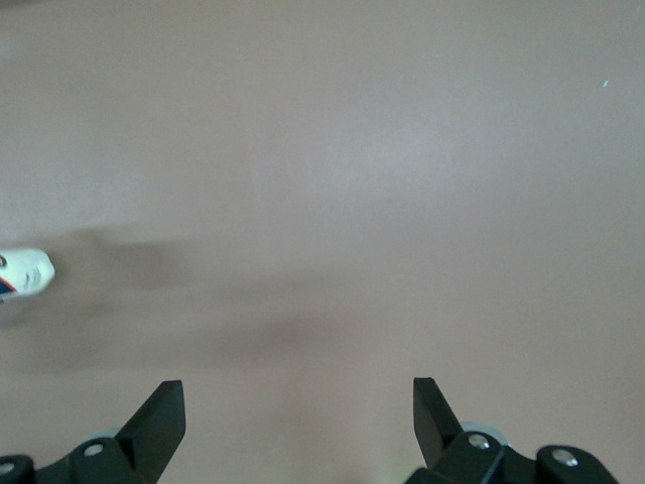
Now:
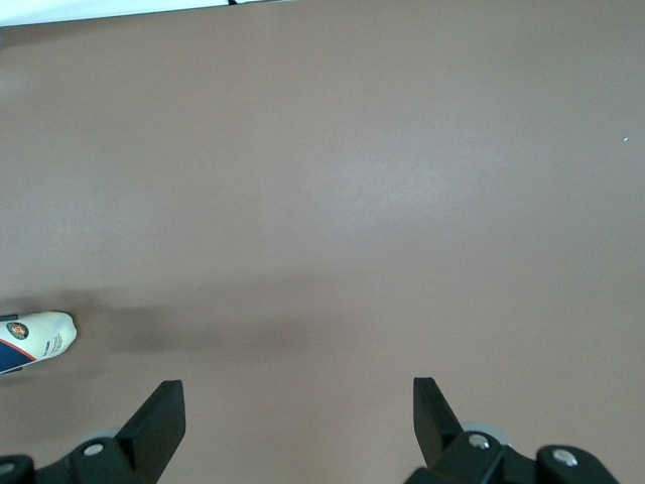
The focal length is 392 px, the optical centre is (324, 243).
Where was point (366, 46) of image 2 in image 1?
out of view
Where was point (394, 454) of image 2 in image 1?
[386, 397]
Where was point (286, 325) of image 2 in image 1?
[278, 277]
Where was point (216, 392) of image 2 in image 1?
[213, 344]
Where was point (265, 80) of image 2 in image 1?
[248, 35]
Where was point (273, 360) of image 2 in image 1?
[267, 311]
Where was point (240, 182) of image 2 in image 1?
[228, 138]
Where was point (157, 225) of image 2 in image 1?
[149, 184]
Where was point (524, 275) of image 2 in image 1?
[508, 221]
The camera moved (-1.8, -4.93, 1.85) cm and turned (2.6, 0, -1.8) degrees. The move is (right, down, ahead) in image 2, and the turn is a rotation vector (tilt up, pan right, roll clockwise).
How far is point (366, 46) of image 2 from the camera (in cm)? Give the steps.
Same point in image 1: out of view, so can't triangulate
Depth by eye ~ 61.4 cm
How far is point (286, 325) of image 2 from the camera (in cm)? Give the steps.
Same point in image 1: (278, 277)
Lens distortion: small
Corrected for the turn = (278, 277) rotated by (-2.6, 0, 1.8) degrees = (276, 294)
Disparity in y = 294 - 325 = -31 px
Pixels from centre = 294 - 243 = 51 px
Depth = (focal length * move down - pixels from centre * move ahead) / disparity = (392 * (-4.93) - 51 * 1.85) / (-31) = (-1932.56 - 94.35) / (-31) = -2026.91 / (-31) = 65.4 cm
